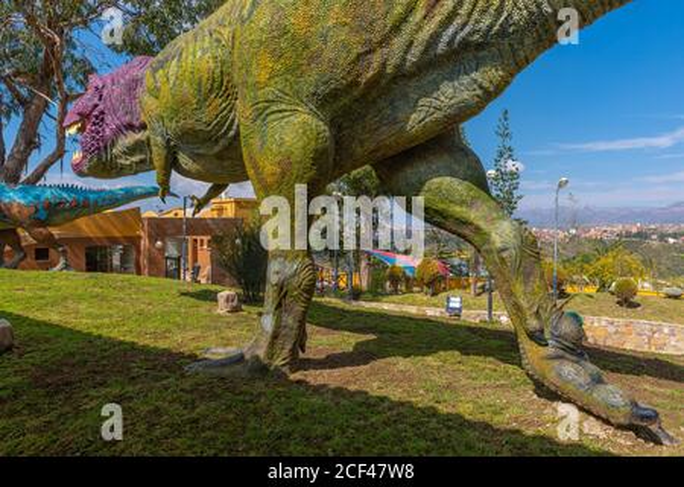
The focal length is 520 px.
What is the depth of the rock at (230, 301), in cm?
580.9
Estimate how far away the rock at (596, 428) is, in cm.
258.9
